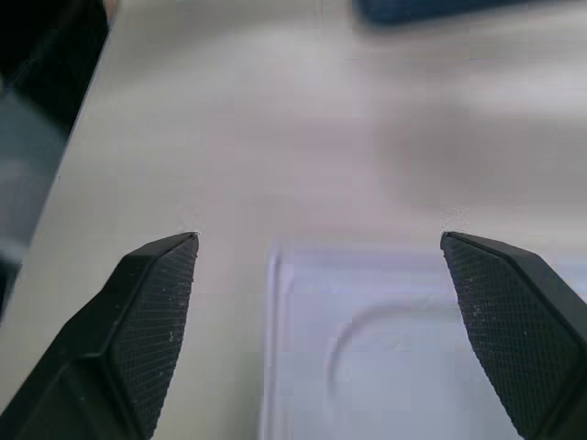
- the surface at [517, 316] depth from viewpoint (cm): 6.9
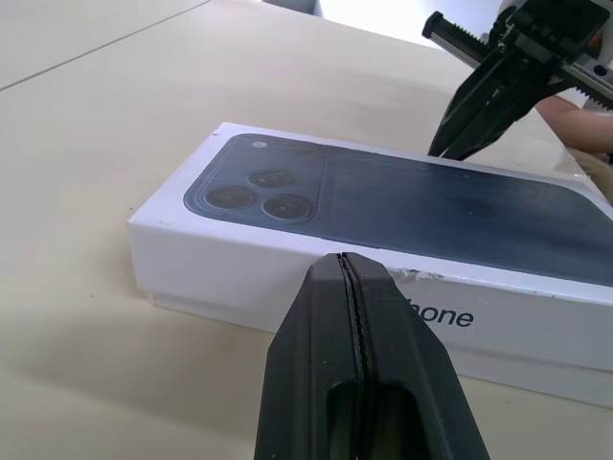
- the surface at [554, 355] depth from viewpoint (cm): 11.8
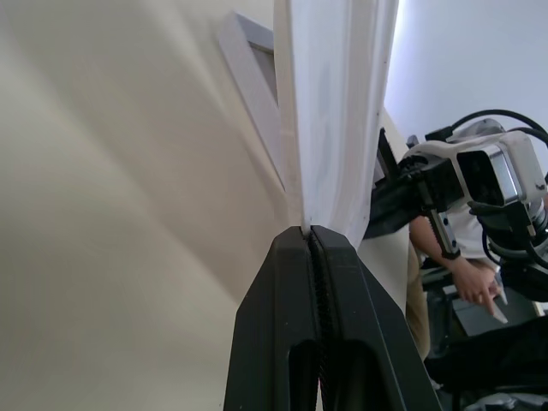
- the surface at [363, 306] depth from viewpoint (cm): 6.3
